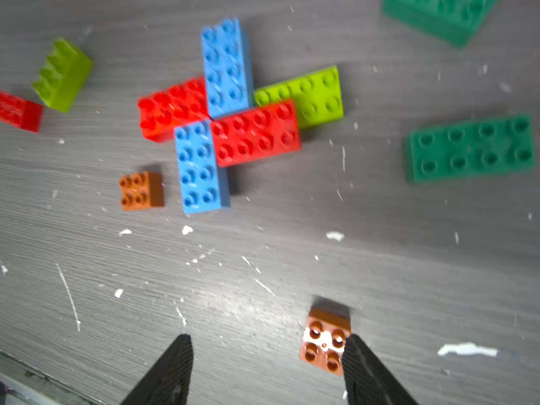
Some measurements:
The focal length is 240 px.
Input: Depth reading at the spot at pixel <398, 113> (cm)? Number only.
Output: 17.7
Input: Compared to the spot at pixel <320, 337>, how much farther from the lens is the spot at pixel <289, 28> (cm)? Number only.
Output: 2.8
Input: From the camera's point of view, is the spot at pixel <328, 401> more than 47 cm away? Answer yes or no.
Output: No.
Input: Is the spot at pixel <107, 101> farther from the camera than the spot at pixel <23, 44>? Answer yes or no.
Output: No.
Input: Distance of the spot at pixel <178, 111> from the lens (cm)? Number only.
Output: 19.2
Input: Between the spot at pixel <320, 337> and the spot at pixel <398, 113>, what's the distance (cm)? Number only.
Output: 16.2
